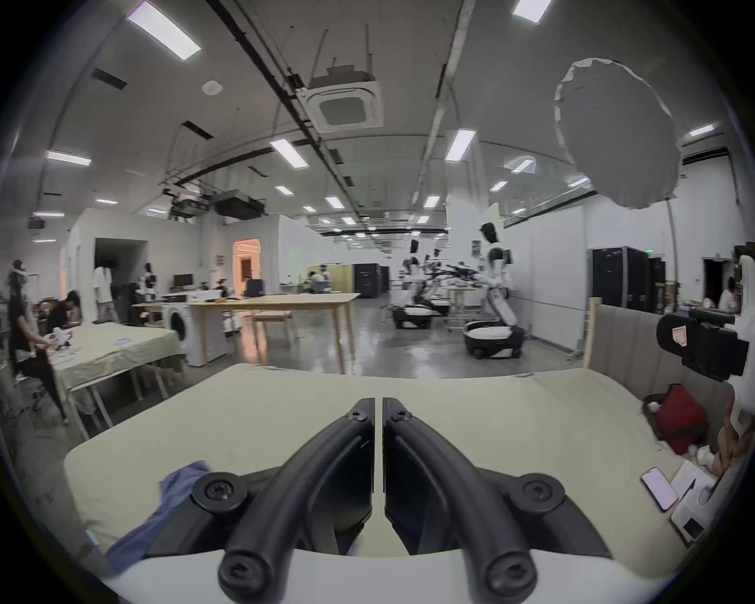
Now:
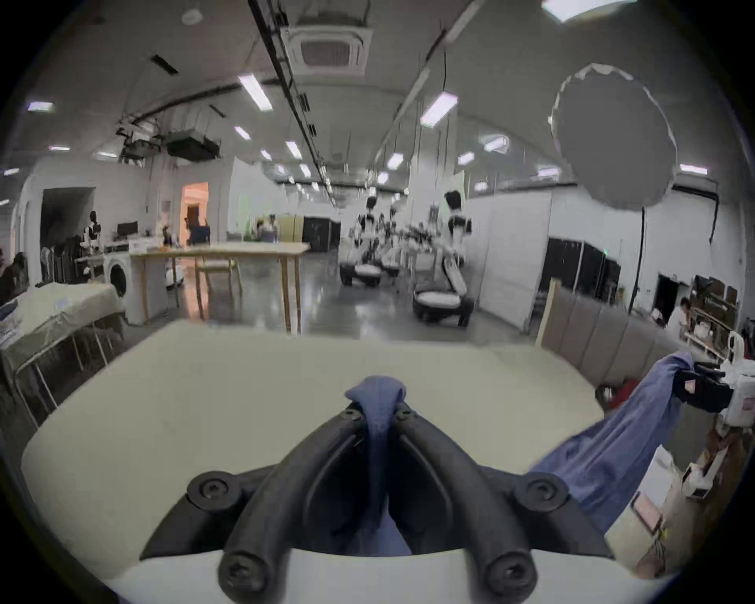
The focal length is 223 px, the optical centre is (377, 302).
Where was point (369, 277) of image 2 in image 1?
[421, 318]
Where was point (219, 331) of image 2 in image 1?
[272, 370]
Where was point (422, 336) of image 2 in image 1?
[473, 371]
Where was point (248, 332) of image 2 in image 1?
[301, 372]
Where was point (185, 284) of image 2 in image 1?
[242, 331]
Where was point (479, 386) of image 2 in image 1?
[518, 414]
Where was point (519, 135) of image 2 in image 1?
[543, 152]
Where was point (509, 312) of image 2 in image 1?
[562, 336]
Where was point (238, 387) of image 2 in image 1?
[290, 419]
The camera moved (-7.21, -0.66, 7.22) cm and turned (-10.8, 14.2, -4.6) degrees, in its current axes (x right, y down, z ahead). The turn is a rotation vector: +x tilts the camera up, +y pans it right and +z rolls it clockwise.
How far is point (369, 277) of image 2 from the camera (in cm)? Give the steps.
Same point in image 1: (421, 318)
Lens distortion: small
With the camera's turn undone = (421, 318) rotated by (10.8, -14.2, 4.6) degrees = (365, 277)
Shift in x = 365 - 369 = -4 px, too small to triangulate
Depth by eye ≈ 364.9 cm
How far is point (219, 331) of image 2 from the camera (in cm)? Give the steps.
Same point in image 1: (272, 370)
Lens distortion: too large to triangulate
Depth by eye ≈ 83.8 cm
